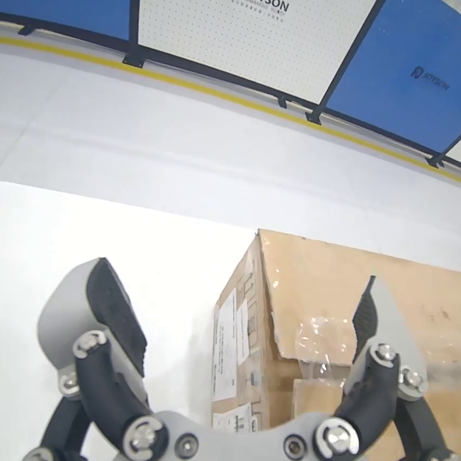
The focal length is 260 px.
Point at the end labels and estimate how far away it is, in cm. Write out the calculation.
Pixel: (232, 338)
Opposite edges: (225, 399), (226, 299)
Span in the image = sqrt((226 - 225)**2 + (399 - 299)**2) = 100 px
Real span ~ 10.0 cm
Distance from the camera = focal length * real span / span in the image = 260 * 10.0 / 100 = 26.0 cm
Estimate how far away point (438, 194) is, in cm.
226.7
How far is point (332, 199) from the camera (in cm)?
167.5
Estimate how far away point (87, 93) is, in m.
1.450
